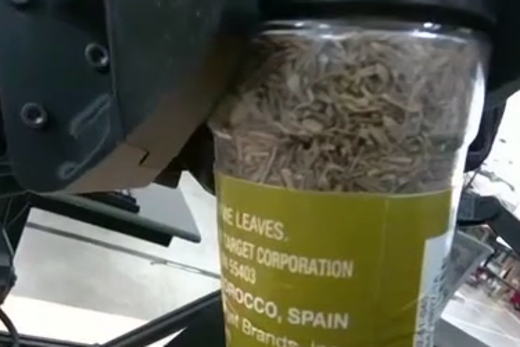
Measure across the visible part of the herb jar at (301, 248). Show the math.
Real span ≈ 3.5 cm
Edges: (220, 245), (448, 254)
Span in the image = √((448 − 220)² + (254 − 245)²) = 228 px
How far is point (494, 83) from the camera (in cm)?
7.1
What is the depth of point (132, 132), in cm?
6.3
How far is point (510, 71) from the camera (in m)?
0.07
